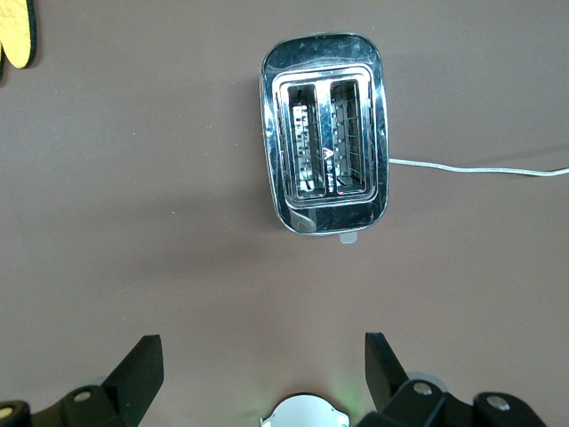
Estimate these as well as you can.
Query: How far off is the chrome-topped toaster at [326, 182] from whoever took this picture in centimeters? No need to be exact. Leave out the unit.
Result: 44
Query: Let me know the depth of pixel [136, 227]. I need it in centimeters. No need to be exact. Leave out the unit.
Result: 64
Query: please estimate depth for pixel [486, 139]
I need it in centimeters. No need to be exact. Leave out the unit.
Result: 60
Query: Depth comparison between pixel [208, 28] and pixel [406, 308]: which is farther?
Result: pixel [406, 308]
